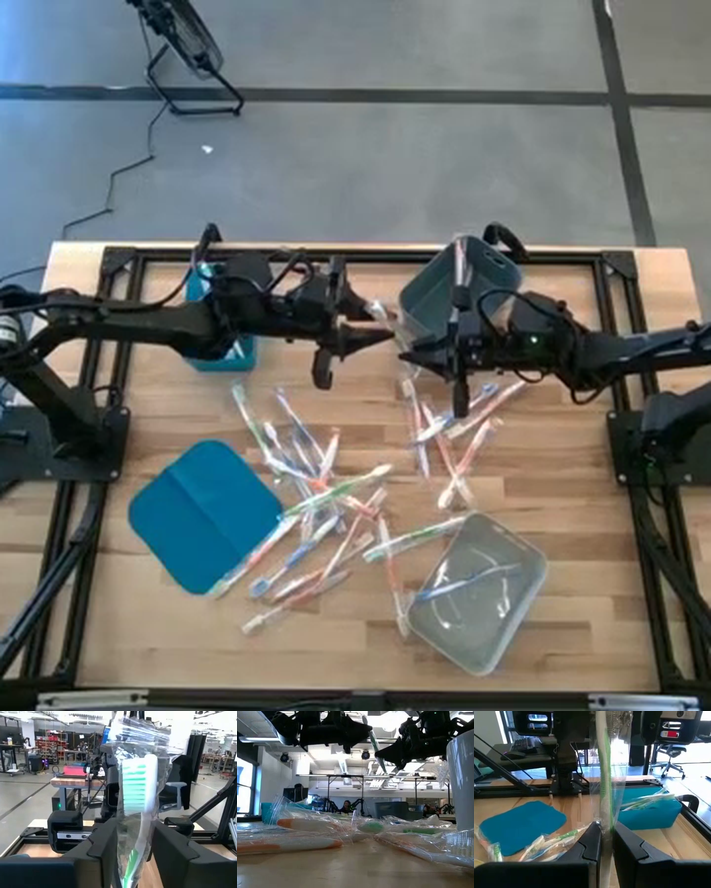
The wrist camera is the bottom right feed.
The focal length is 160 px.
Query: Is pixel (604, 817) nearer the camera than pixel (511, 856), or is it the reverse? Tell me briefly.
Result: From the camera's viewpoint, the closer of pixel (604, 817) and pixel (511, 856) is pixel (604, 817).
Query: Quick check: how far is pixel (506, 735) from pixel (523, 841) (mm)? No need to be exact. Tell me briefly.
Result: The estimated distance from pixel (523, 841) to pixel (506, 735) is 3579 mm.
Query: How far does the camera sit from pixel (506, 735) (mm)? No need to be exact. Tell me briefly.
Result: Pixel (506, 735) lies at roughly 3253 mm from the camera.
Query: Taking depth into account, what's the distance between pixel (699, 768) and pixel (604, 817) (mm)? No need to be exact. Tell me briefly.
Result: The real-world distance between pixel (699, 768) and pixel (604, 817) is approximately 3963 mm.
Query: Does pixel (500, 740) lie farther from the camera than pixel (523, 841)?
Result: yes
